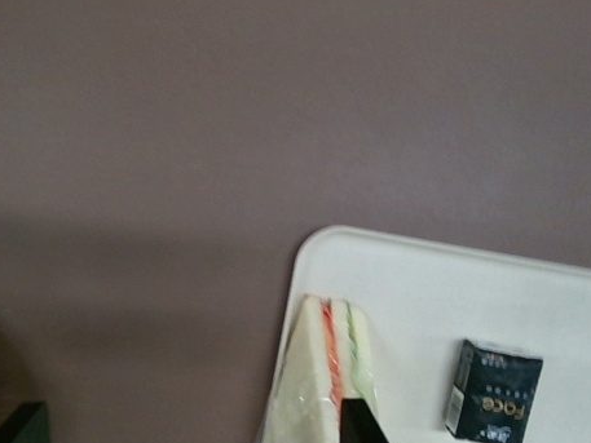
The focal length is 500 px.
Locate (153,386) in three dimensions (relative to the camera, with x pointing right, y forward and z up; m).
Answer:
(-0.114, 0.390, -0.133)

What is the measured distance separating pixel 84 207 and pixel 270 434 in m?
0.231

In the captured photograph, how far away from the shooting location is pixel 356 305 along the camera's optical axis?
1.305ft

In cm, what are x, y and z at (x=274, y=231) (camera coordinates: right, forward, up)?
(-1.7, 39.1, -0.8)

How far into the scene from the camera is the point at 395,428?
406 millimetres

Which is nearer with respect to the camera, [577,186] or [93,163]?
[93,163]

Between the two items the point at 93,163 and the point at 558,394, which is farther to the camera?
the point at 558,394

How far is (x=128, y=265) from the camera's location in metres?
0.383

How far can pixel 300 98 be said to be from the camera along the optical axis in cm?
38.7

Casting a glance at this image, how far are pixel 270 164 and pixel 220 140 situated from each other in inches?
1.69

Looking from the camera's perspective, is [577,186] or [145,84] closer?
[145,84]

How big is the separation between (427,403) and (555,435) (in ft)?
0.363

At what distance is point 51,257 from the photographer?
1.240 ft

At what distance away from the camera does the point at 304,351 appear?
0.375 metres

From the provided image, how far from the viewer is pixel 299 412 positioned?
0.364 meters

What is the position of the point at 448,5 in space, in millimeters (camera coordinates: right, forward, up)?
(114, 392, 162)

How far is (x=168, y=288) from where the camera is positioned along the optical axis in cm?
38.7

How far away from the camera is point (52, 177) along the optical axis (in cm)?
37.5

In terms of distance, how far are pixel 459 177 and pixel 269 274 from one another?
6.52 inches

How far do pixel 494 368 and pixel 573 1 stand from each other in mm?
283

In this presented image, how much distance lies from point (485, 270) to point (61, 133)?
34.6 centimetres
